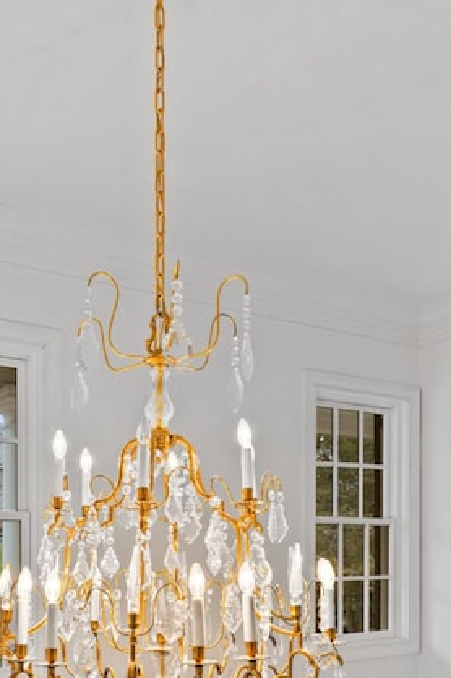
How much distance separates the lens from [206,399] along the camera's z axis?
13.1 ft

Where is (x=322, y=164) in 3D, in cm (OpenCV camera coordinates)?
(34, -61, 329)

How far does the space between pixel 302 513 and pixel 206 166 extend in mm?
1876

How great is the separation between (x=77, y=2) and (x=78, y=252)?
145 centimetres

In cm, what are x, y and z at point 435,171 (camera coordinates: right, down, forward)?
(76, -59, 339)

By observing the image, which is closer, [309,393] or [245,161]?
[245,161]

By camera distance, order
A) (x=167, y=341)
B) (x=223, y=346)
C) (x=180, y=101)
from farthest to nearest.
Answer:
(x=223, y=346) > (x=180, y=101) > (x=167, y=341)

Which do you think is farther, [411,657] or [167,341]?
[411,657]

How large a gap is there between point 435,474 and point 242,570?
325cm

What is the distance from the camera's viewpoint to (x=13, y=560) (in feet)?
10.8

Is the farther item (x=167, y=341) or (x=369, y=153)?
(x=369, y=153)

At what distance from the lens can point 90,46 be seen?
2507 millimetres

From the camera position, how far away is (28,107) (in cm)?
279

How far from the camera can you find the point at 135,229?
3.73 meters

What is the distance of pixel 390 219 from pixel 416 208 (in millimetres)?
130

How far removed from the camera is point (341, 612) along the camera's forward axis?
4.38 m

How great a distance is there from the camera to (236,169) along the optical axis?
3.29 metres

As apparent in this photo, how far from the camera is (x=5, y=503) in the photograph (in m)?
3.32

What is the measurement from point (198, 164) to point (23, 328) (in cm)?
95

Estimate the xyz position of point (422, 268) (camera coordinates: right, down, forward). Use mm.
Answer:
(943, -314, 4383)

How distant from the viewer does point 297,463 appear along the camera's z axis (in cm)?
430

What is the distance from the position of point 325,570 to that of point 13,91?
172 centimetres

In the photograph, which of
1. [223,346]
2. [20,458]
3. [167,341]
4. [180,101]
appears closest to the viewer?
[167,341]
